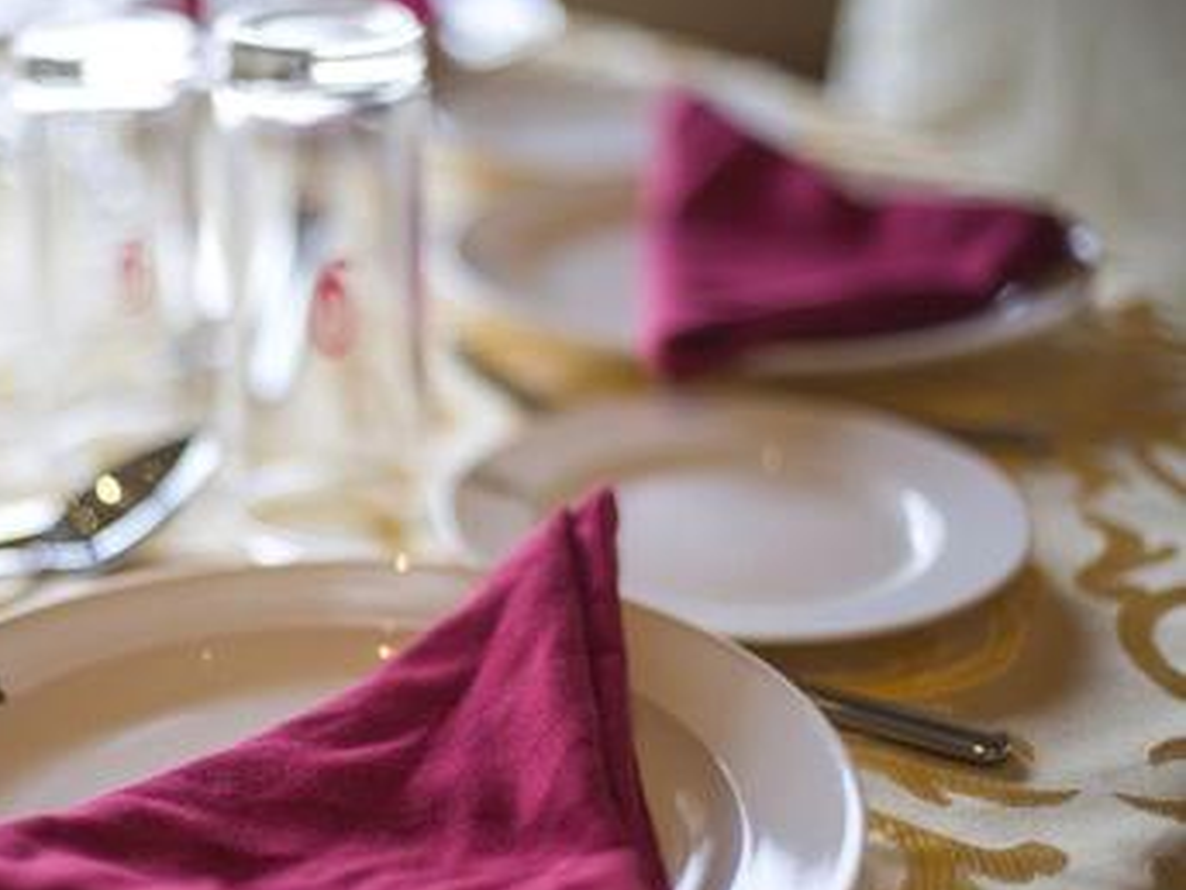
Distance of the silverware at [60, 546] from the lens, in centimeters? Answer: 78.9
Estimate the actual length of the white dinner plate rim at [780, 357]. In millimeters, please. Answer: 221
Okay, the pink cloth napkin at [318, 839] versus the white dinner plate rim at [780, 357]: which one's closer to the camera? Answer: pink cloth napkin
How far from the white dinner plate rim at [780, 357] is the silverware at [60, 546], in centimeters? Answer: 25.4
